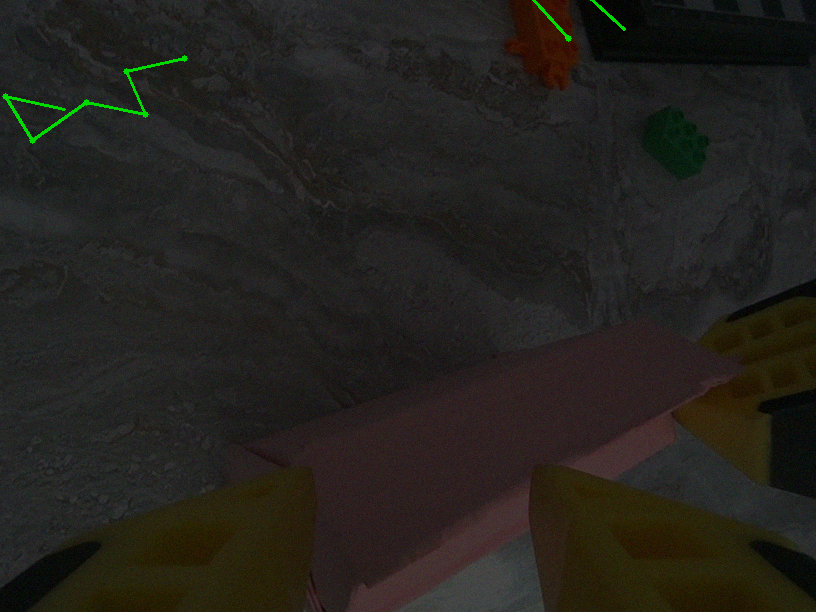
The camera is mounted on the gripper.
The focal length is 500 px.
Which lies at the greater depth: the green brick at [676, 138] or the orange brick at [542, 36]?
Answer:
The green brick is further.
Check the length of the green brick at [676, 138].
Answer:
Around 5.6cm, longest side.
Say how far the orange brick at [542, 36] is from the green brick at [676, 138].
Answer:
It comes to 13.4cm.
